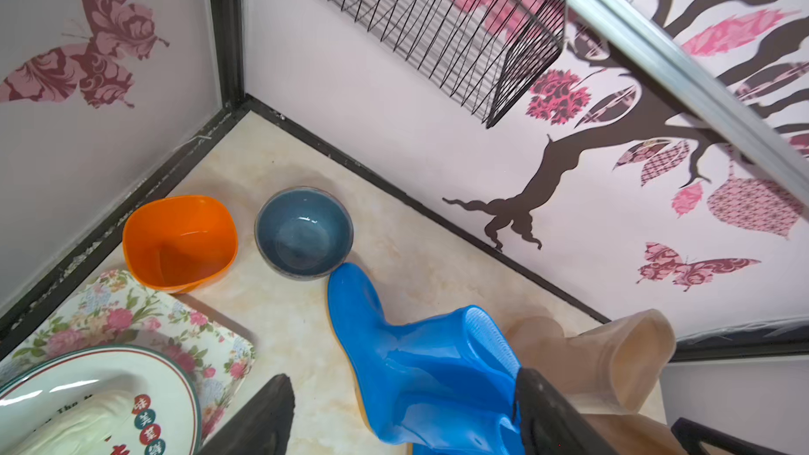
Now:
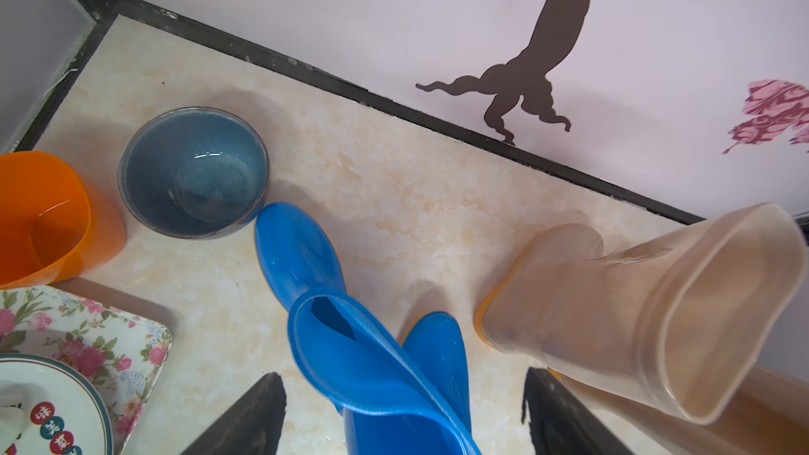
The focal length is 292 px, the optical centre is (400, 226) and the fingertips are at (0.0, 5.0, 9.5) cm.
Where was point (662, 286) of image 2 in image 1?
[605, 350]
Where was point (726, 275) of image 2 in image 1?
[639, 347]
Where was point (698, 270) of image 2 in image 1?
[622, 337]
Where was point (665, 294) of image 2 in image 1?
[607, 355]
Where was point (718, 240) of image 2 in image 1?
[631, 323]
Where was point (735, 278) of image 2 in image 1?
[642, 350]
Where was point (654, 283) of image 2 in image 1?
[600, 348]
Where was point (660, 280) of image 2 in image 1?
[603, 347]
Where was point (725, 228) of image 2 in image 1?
[636, 319]
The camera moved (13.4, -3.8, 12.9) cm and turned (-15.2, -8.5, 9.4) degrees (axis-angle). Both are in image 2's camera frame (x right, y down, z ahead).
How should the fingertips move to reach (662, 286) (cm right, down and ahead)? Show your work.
Match in image 1: (605, 350)
Lens distortion: small, but non-square pixels can throw off triangulation
Depth by eye ~ 17.4 cm
Right of the camera ~ 15.6 cm
Down from the camera ~ 3.4 cm
From the fingertips = (right, down, depth) - fingertips = (15.6, 3.4, 17.4) - (0.0, 5.0, 9.5) = (15.6, -1.6, 7.9) cm
Would closing now pinch that exact spot? no
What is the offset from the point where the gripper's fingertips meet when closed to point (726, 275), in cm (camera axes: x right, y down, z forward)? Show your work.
Match in image 1: (639, 347)
Lens distortion: small, but non-square pixels can throw off triangulation
Depth by eye ~ 20.5 cm
Right of the camera = (x - centre x) * depth / focal length = (726 - 400) * 20.5 / 292 = 22.9 cm
Down from the camera = (y - centre y) * depth / focal length = (275 - 226) * 20.5 / 292 = 3.4 cm
From the fingertips = (right, down, depth) - fingertips = (22.9, 3.4, 20.5) - (0.0, 5.0, 9.5) = (22.9, -1.6, 11.0) cm
Would closing now pinch that exact spot? no
